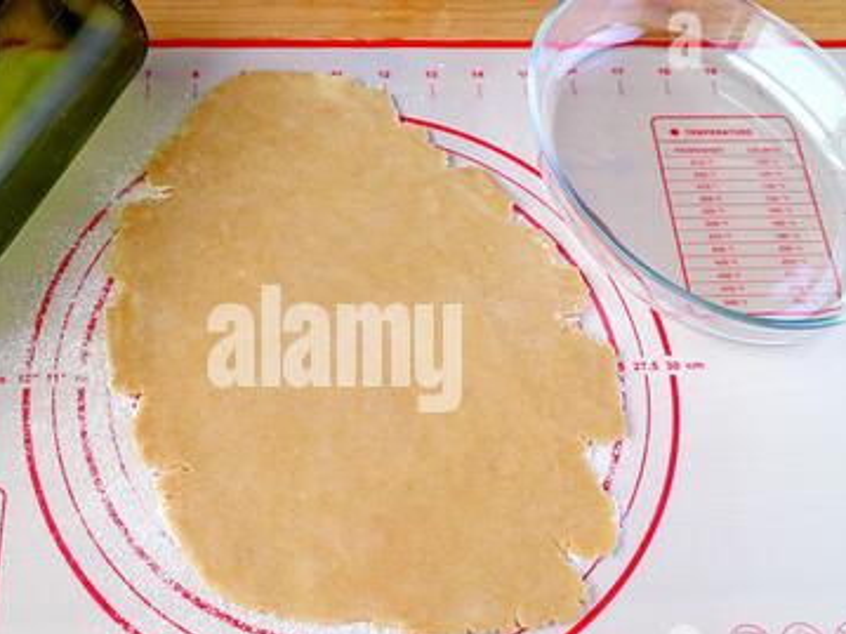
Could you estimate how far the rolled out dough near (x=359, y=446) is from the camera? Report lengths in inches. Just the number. 29.3
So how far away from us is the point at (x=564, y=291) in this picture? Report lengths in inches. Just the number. 31.1
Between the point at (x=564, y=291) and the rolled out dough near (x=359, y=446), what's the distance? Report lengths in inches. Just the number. 5.2
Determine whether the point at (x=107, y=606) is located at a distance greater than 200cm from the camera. no
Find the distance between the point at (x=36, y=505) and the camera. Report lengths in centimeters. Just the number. 72.4
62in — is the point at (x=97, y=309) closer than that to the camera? yes
